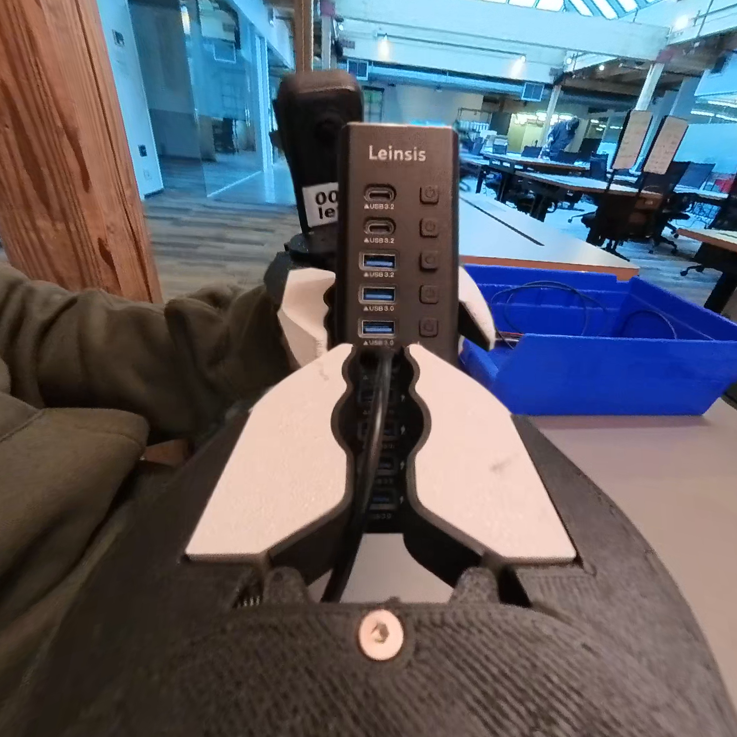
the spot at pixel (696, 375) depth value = 383 mm
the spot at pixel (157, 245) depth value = 3195 mm
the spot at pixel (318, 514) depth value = 70 mm
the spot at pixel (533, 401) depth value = 388 mm
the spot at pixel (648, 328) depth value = 512 mm
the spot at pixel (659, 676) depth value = 48 mm
